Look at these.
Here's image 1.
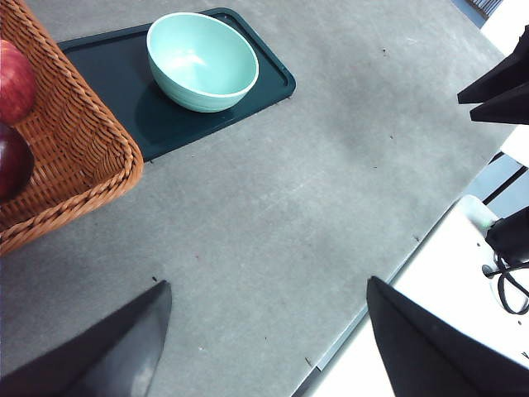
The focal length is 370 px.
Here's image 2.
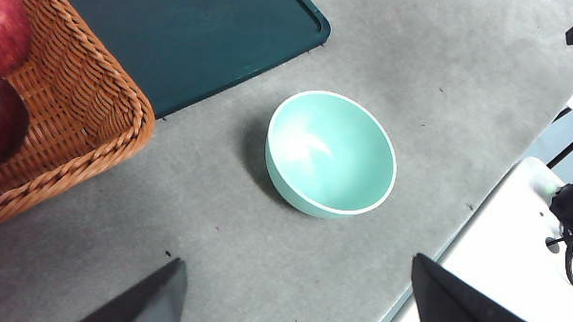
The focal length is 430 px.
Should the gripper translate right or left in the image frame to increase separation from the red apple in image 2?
right
